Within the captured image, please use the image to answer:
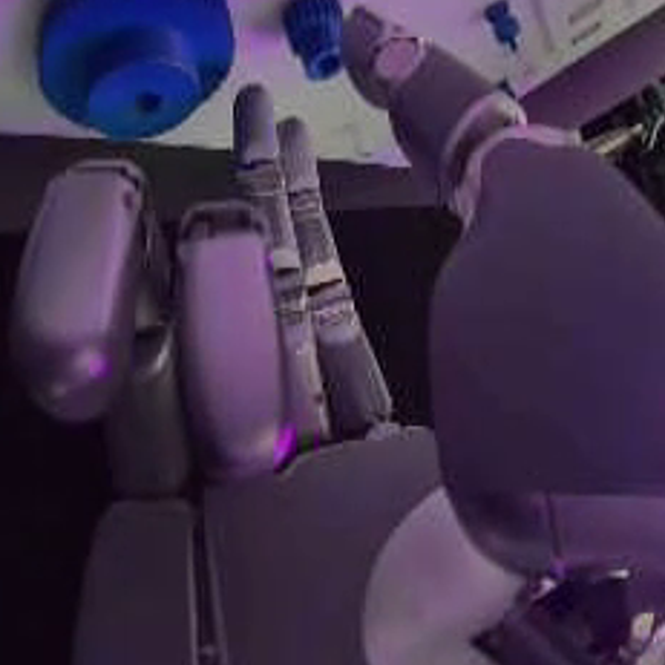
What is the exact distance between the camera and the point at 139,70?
0.088m

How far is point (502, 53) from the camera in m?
0.199

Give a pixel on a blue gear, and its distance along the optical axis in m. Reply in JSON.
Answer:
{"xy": [139, 41], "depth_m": 0.084}

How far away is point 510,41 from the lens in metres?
0.156

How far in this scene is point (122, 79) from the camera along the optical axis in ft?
0.289

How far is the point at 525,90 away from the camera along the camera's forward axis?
27.4cm

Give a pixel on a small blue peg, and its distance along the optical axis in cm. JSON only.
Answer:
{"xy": [309, 30], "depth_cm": 11.1}

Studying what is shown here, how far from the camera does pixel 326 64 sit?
0.398 feet
